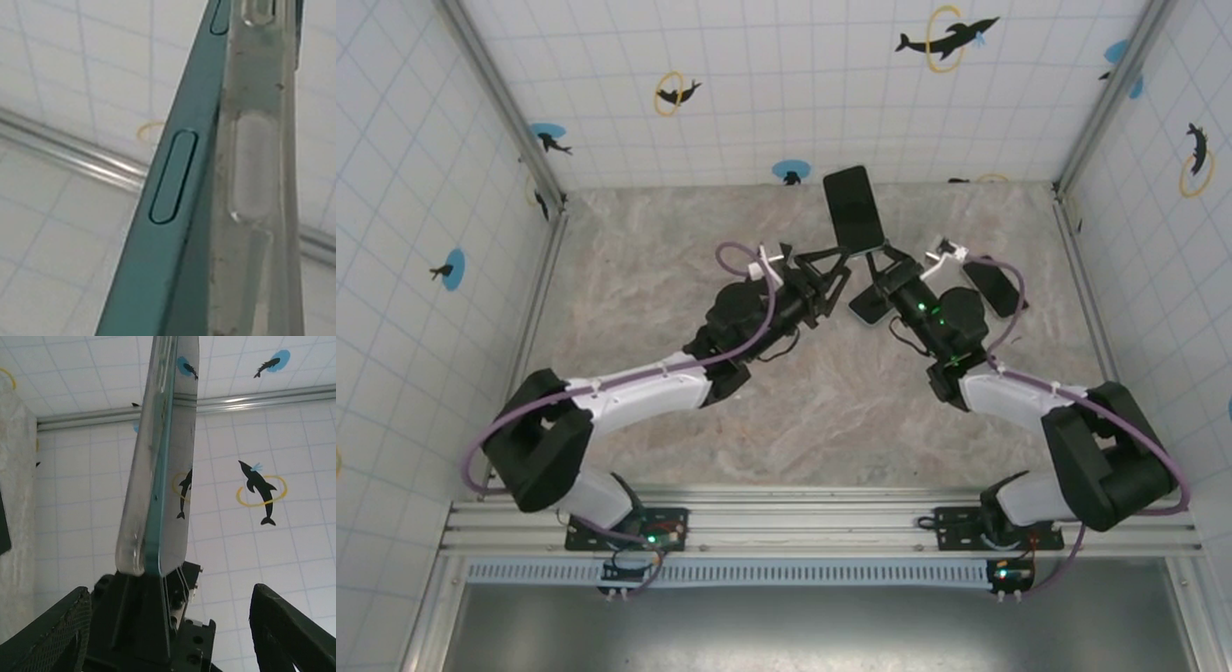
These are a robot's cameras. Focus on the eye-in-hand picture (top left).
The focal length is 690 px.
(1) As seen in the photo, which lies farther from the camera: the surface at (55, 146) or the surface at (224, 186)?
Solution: surface at (55, 146)
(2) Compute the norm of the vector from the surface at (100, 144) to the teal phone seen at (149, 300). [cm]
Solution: 84.8
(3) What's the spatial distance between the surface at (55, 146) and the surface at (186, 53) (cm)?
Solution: 29.7
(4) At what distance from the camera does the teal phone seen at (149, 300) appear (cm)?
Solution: 9.0
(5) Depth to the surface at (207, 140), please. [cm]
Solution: 10.7
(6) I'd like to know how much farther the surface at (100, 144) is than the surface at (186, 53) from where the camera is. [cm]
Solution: 22.1
